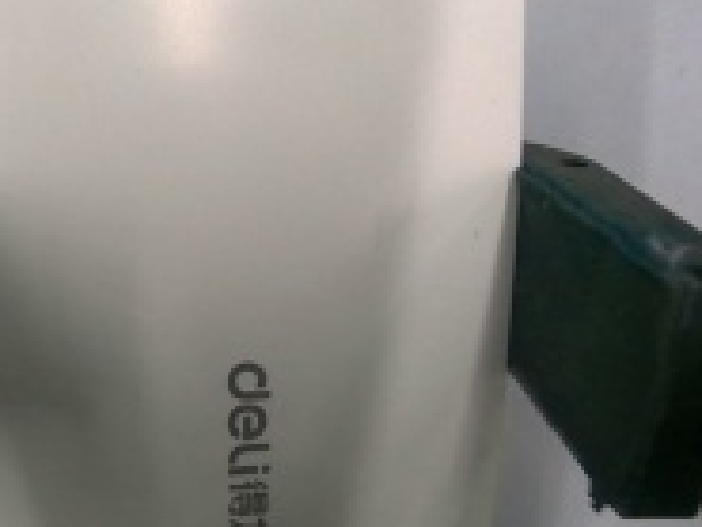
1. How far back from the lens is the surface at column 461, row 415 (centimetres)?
It's about 10.4 cm away.
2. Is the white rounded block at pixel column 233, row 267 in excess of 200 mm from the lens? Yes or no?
No.
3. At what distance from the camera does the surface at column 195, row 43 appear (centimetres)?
Looks like 9.0 cm.
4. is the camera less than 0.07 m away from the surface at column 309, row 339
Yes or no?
No.
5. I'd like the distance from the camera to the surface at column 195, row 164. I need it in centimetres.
That's 9.1 cm.
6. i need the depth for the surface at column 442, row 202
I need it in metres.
0.100 m or so.
